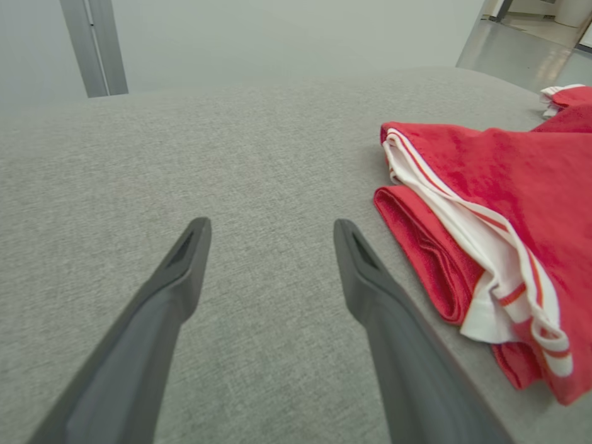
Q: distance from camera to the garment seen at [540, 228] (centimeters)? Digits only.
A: 17.7
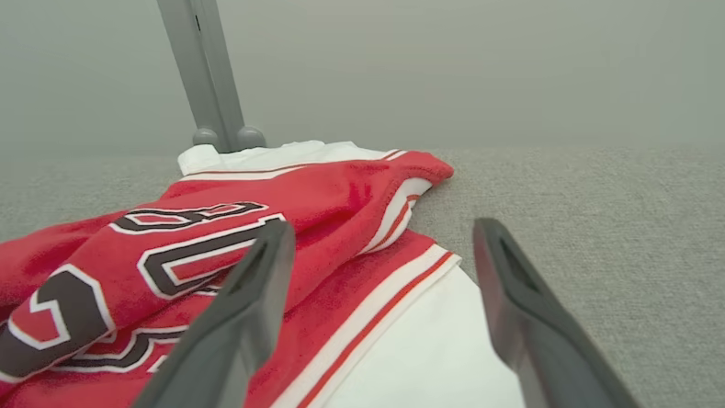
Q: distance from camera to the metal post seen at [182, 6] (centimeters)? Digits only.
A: 55.7
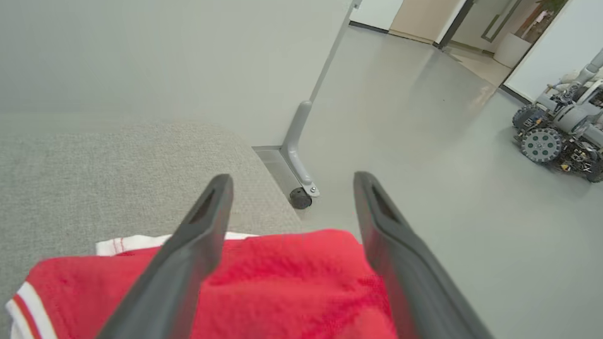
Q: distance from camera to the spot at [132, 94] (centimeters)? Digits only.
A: 59.3
